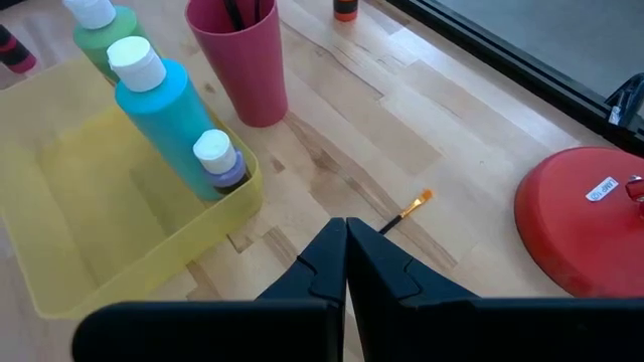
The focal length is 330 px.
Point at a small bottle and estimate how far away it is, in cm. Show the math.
Position in the image: (222, 160)
Opposite edges: (206, 171), (234, 150)
Span in pixels = sqrt((234 - 206)**2 + (171 - 150)**2) = 35 px
Physical span ~ 2.6 cm
Depth = focal length * physical span / span in pixels = 330 * 2.6 / 35 = 24.5 cm
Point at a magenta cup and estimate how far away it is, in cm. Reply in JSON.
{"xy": [243, 51], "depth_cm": 27.0}
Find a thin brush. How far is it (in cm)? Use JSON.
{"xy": [428, 195], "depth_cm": 31.5}
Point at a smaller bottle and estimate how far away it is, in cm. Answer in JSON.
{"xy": [108, 21], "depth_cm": 24.0}
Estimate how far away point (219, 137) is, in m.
0.235
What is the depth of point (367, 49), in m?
0.417
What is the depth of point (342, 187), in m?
0.326
